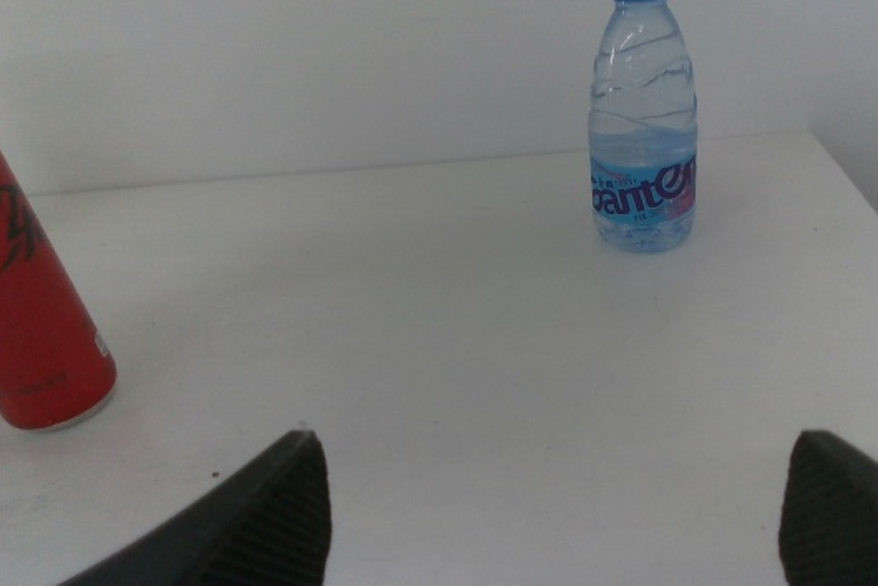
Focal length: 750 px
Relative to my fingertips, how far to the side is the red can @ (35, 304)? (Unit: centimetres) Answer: Close to 23.1 centimetres to the left.
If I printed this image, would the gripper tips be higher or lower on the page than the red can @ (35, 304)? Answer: The gripper tips are lower in the image.
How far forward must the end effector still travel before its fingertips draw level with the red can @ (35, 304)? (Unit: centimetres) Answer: About 22.5 centimetres, forward only.
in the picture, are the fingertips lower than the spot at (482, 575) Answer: No.
